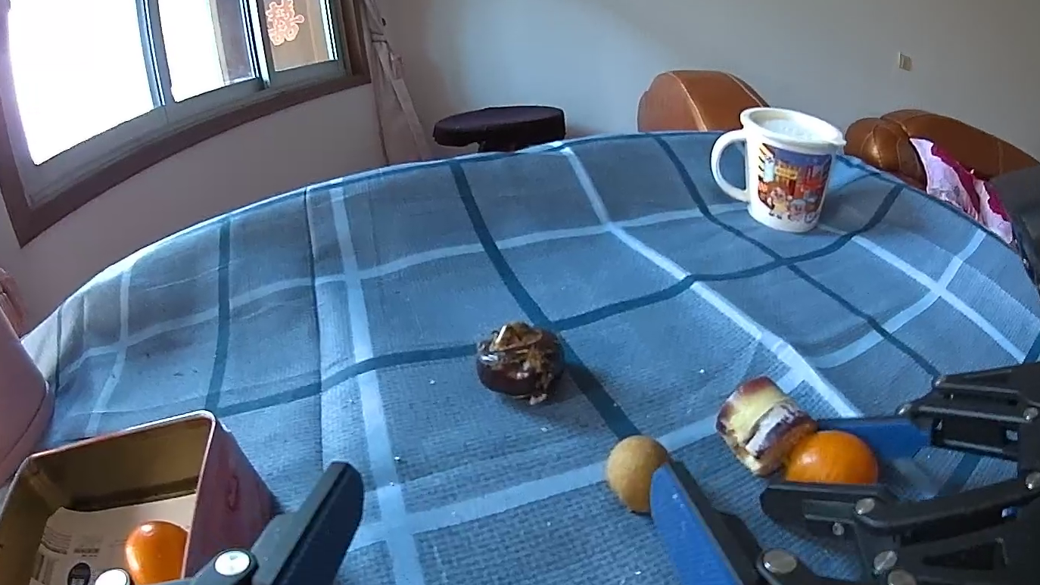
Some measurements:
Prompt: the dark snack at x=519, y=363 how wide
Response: 4.1 cm

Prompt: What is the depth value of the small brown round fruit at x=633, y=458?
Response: 15.9 cm

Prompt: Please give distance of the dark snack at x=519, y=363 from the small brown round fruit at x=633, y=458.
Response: 7.2 cm

